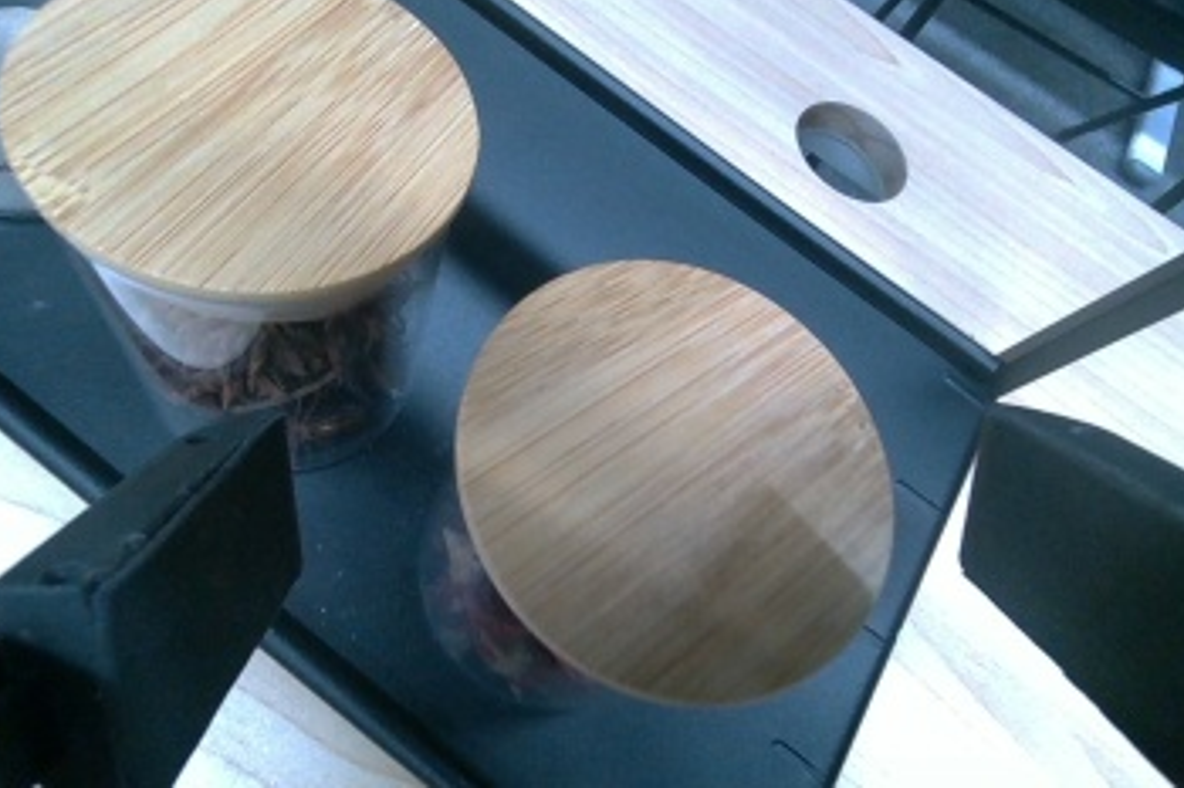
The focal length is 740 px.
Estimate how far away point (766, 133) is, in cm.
28.2
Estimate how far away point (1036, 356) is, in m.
0.226
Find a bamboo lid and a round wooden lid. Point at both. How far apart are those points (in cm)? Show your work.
Bamboo lid: pixel (674, 475), depth ≈ 10.5 cm
Round wooden lid: pixel (241, 116), depth ≈ 11.0 cm
Gap in the image plane ≈ 8.4 cm
Depth gap = 11.0 − 10.5 = 0.5 cm
Straight-line distance = √(gap in the image plane² + depth gap²) = √(8.4² + 0.5²) = 8.4 cm
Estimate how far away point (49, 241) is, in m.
0.183
